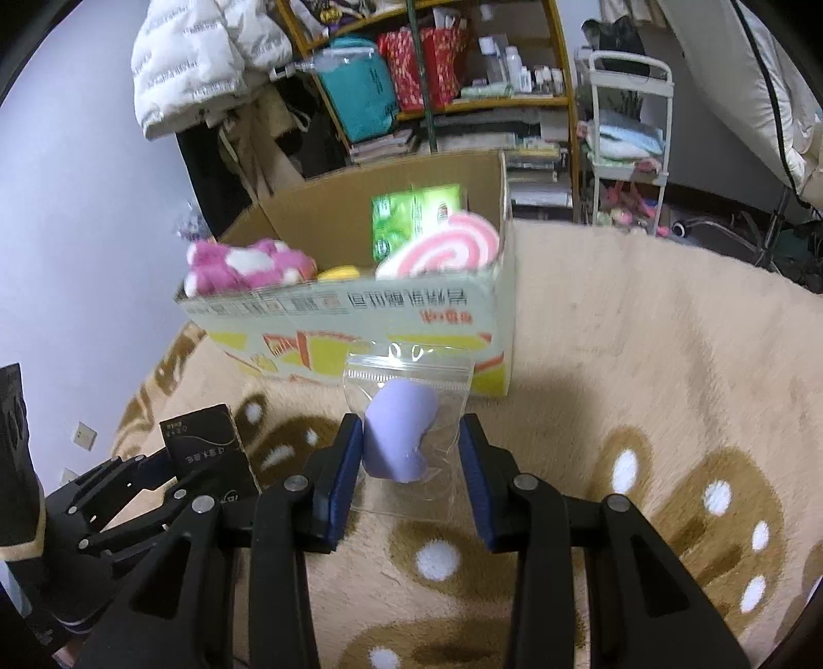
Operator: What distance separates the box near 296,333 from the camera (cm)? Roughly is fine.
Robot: 19cm.
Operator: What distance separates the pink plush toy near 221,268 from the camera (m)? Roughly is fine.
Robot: 0.21m.
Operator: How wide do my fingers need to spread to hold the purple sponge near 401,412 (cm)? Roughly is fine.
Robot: 2cm.
